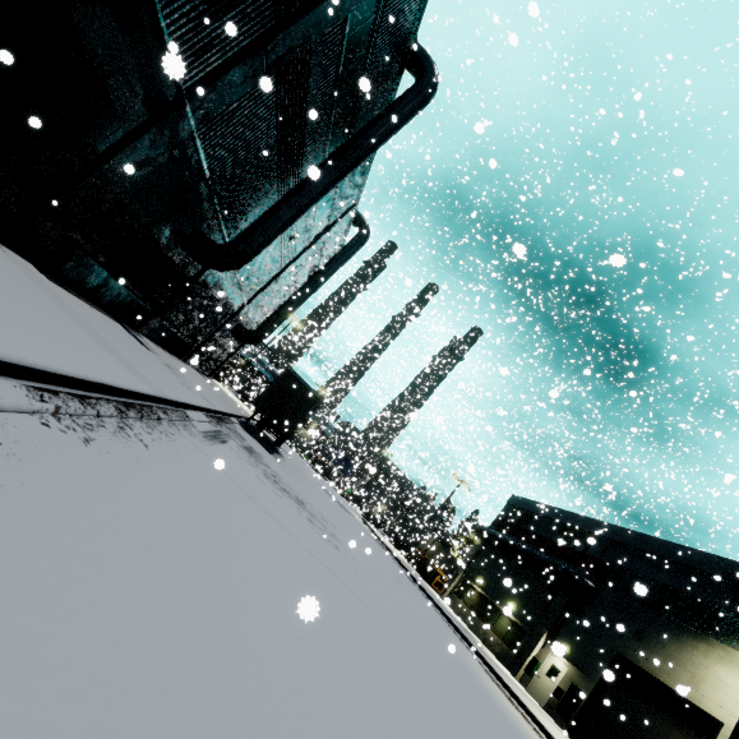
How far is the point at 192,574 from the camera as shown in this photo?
11.5 ft

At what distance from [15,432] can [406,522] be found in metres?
59.9

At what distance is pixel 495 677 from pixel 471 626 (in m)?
14.2

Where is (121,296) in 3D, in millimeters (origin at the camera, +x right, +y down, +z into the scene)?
(-8289, -2414, 13465)

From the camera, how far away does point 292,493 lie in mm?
14765

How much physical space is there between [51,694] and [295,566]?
524 cm

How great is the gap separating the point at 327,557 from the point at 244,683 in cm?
715

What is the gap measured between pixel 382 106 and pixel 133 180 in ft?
42.8

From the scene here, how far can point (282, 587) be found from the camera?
17.0 feet

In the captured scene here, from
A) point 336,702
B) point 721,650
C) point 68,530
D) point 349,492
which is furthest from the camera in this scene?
point 349,492

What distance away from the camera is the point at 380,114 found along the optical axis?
1616 centimetres

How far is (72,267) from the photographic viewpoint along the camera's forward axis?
34.6 ft

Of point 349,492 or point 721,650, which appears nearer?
point 721,650

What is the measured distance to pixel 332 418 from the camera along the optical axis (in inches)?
305

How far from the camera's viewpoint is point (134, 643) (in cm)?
230

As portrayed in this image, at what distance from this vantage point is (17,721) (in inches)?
58.9

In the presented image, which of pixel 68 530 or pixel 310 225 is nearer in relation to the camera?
pixel 68 530

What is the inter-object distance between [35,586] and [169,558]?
1.48m

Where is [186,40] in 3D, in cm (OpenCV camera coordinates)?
(-372, -667, 829)

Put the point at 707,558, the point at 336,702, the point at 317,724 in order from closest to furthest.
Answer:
the point at 317,724
the point at 336,702
the point at 707,558

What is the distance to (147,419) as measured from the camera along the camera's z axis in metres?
6.88

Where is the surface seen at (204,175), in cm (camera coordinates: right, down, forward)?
(-481, -563, 1185)

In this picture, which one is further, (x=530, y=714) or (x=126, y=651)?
(x=530, y=714)
